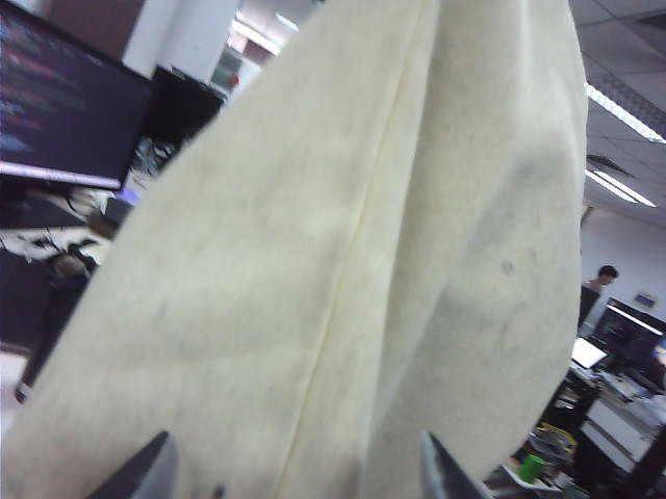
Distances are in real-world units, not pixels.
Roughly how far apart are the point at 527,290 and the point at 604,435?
3.363 m

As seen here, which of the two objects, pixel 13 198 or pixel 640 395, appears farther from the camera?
pixel 640 395

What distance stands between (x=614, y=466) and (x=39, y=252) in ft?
10.057

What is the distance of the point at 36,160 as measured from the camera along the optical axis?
1214mm

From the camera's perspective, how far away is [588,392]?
10.443ft

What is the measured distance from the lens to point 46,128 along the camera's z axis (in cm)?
119.9

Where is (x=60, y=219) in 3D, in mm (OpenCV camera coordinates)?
(-814, -90, 1376)

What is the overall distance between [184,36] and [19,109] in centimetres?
326.0

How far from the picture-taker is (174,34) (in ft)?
12.827

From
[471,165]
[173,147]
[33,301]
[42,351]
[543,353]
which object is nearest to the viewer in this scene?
[471,165]

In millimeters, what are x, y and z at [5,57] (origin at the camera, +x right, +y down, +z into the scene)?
(-724, -416, 1012)

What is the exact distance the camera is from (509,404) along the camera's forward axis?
20.1cm

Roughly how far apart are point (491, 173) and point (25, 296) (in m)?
1.017

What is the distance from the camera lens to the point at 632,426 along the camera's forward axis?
9.189 feet

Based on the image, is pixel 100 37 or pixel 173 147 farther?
pixel 100 37

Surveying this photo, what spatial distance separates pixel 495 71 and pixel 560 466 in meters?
3.077

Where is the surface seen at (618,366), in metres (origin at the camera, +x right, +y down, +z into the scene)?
(2.060, 0.863, 3.536)

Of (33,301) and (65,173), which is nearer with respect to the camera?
(33,301)

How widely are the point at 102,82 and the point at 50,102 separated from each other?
0.183 m

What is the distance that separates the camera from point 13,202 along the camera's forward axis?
1.318 meters

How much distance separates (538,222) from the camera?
7.29 inches

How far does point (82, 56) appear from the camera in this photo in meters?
1.215

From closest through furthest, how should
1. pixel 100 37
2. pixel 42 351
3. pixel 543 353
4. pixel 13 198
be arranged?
pixel 543 353 → pixel 42 351 → pixel 13 198 → pixel 100 37
